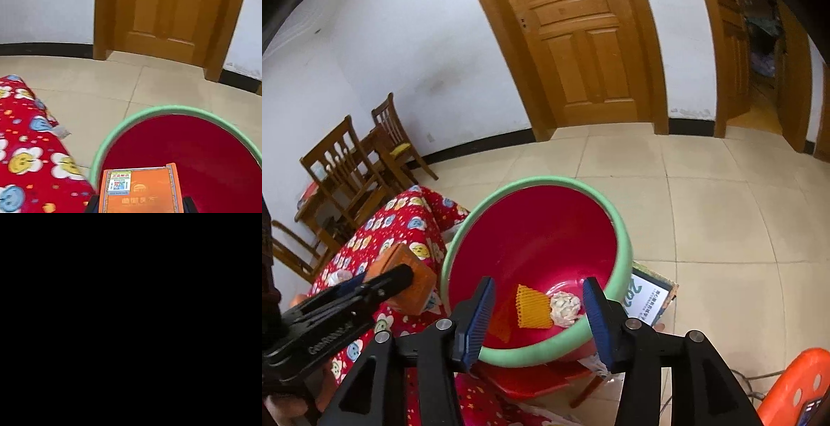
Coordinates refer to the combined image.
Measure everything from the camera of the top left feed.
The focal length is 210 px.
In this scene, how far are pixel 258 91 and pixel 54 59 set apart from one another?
167.2 cm

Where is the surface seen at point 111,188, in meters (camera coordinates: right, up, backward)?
(-0.011, -0.043, -0.104)

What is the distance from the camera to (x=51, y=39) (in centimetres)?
161.0

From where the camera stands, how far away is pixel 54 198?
0.518ft

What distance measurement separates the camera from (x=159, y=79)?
4.784 ft

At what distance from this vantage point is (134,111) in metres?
1.158

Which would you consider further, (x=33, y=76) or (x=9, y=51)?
(x=9, y=51)

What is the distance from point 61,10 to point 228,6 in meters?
1.197

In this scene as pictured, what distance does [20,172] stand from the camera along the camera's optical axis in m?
0.175

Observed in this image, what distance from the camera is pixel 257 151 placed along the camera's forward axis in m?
0.251

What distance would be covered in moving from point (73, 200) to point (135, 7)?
162.0 centimetres

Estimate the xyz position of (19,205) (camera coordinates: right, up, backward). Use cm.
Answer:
(-10.0, -8.1, -14.9)

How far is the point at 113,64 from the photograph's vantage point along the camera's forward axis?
1.589 m

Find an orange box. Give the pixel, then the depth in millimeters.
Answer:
(142,207), 93 millimeters

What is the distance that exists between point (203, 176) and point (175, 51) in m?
1.453

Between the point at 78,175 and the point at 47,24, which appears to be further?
the point at 47,24

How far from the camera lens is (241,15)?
3.853ft

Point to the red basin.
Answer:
(215, 167)

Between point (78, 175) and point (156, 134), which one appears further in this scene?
point (156, 134)
